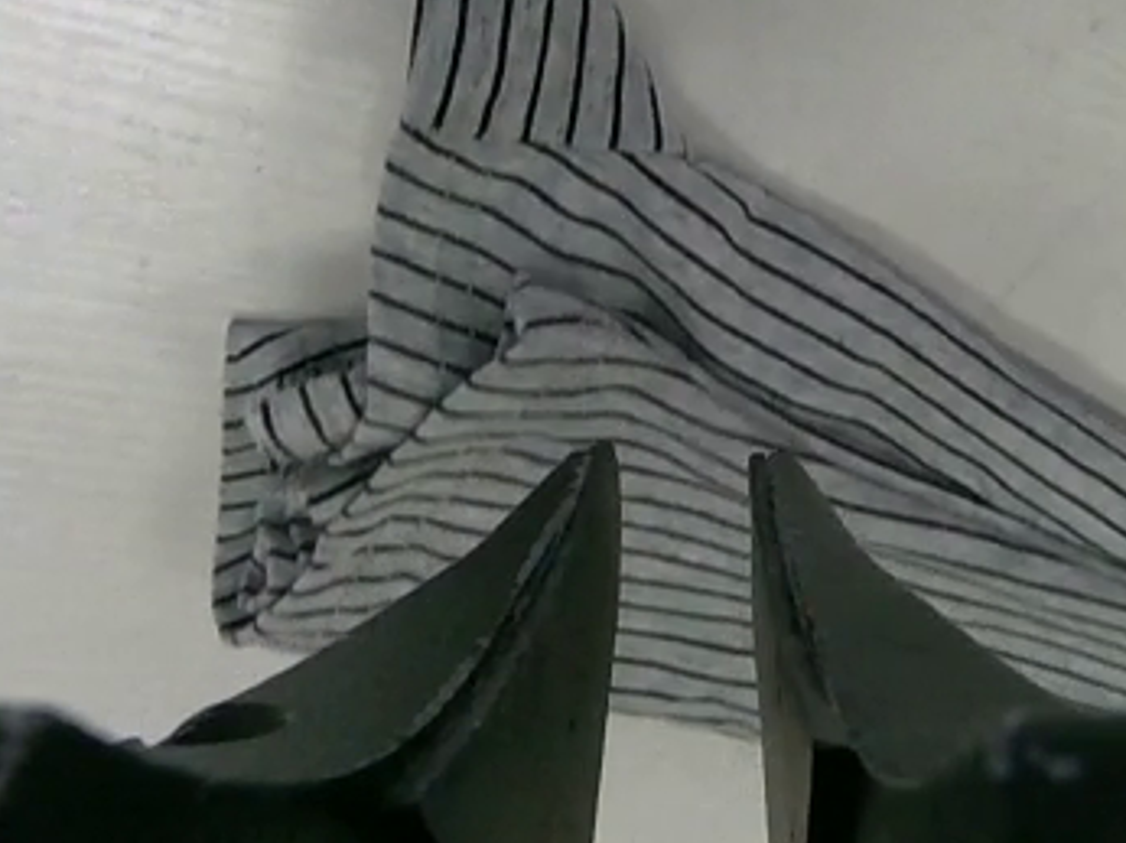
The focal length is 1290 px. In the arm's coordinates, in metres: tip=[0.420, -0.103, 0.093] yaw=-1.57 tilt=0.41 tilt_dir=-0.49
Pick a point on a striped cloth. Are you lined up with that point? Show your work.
Striped cloth: at (584, 284)
Spot straight below the gripper: (619, 203)
Offset right in the image ≈ -0.007 m
Offset up in the image ≈ -0.015 m
Image right, in the arm's axes = (cos(yaw), sin(yaw)) = (cos(-1.57), sin(-1.57)) = (0.001, -1.000)
Image up, in the arm's axes = (-sin(yaw), cos(yaw)) = (1.000, 0.001)
Move = offset right × image right + offset up × image up = -0.007 × (0.001, -1.000) + (-0.015) × (1.000, 0.001) = (-0.015, 0.007) m
Goal = tip + move = (0.420, -0.103) + (-0.015, 0.007) = (0.405, -0.096) m
Distance to move = √((-0.015)² + 0.007²) = 0.017 m
Lined up (within 0.02 m)? 0.017 < 0.02, so yes
